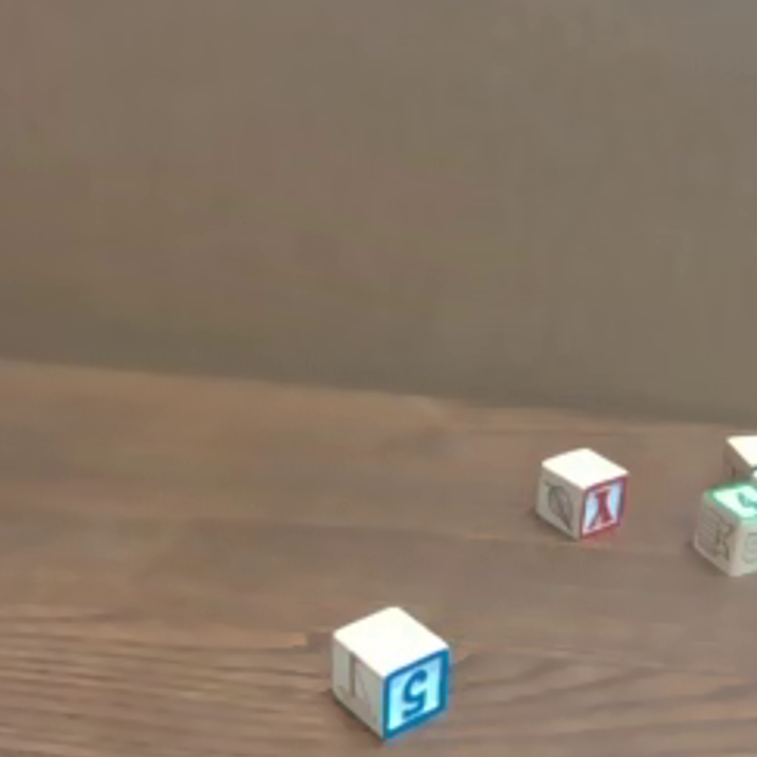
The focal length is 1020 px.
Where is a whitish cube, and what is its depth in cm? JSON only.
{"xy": [739, 524], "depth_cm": 45.3}
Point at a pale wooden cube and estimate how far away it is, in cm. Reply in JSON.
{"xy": [387, 655], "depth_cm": 35.1}
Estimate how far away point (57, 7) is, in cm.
56.9
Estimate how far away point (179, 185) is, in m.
0.607
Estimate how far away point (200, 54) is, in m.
0.568
